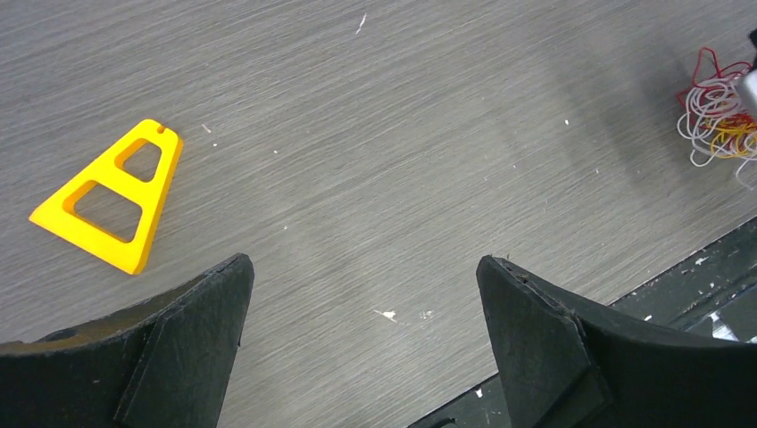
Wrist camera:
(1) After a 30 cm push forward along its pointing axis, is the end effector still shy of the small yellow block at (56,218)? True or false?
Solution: false
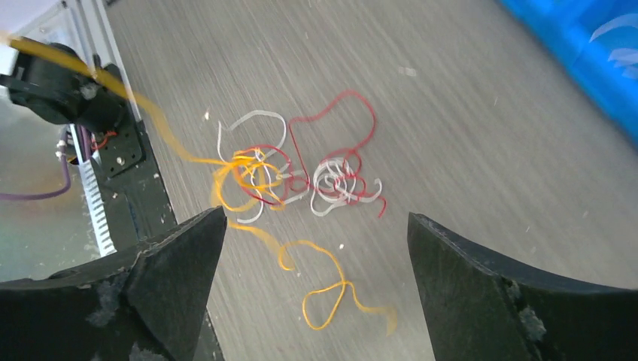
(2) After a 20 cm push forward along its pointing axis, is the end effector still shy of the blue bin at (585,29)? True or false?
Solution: true
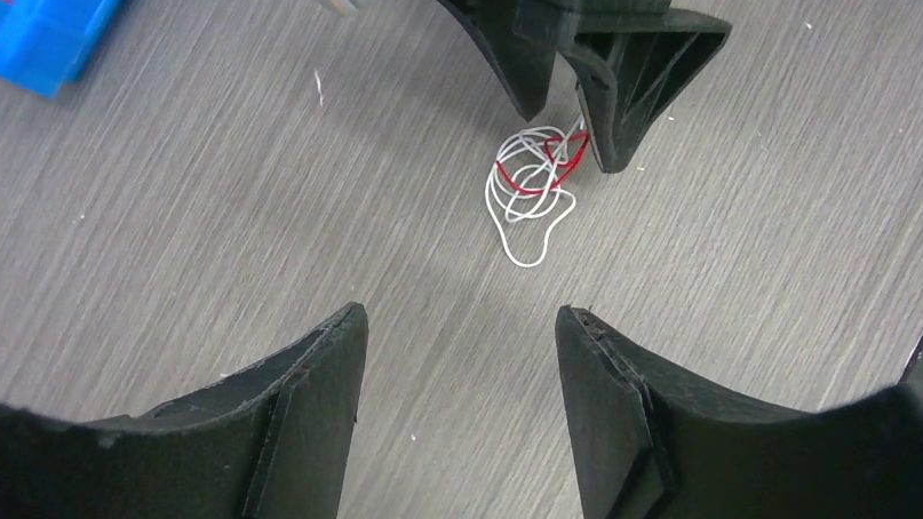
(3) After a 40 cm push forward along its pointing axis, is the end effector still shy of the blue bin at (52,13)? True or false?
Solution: false
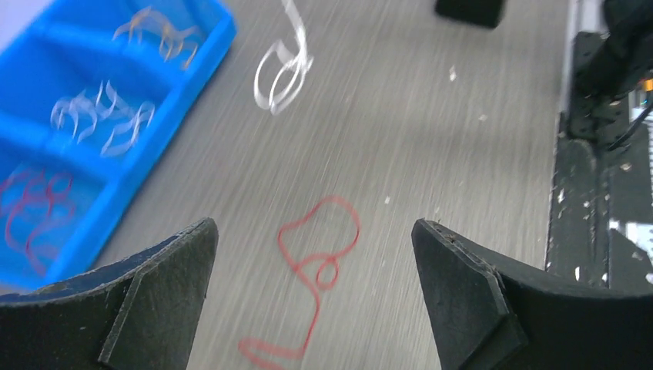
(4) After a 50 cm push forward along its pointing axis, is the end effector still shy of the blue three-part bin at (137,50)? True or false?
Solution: false
